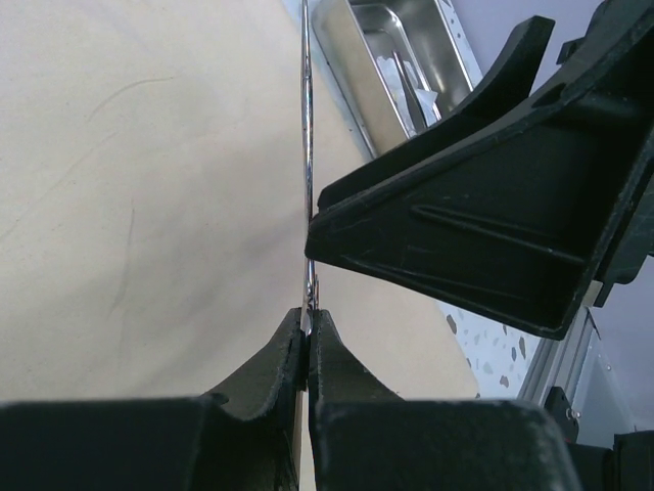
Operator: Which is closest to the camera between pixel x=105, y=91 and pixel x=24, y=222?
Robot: pixel x=24, y=222
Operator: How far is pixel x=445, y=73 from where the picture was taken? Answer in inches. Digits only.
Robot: 16.6
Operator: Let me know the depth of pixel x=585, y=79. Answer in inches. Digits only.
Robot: 3.8
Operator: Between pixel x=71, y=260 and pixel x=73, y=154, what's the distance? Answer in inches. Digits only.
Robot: 2.1
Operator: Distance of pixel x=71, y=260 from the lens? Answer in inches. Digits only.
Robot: 7.2
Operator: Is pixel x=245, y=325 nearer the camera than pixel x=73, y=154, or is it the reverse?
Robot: pixel x=73, y=154
